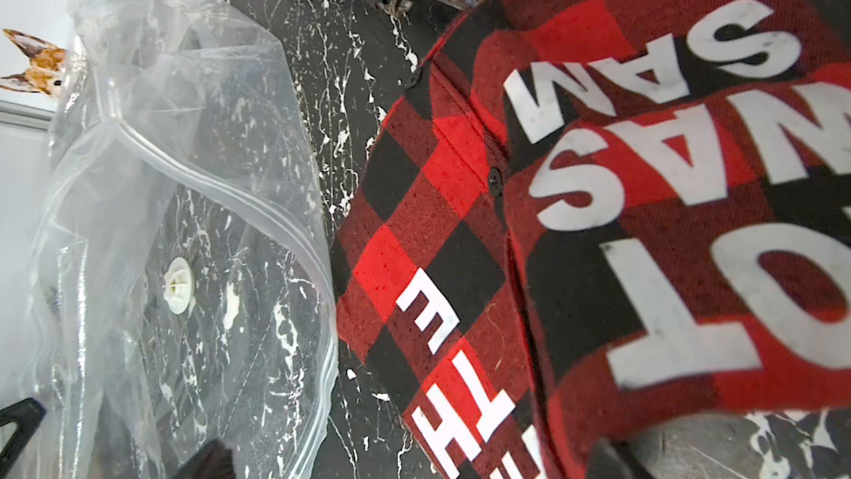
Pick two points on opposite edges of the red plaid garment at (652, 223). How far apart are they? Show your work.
Actual span ≈ 18.1 cm
Endpoints: (483, 3), (794, 408)
Span in the image = √((794 - 483)² + (408 - 3)²) = 511 px
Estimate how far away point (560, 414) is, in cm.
10.8
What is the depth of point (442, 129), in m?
0.227
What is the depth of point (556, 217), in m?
0.130
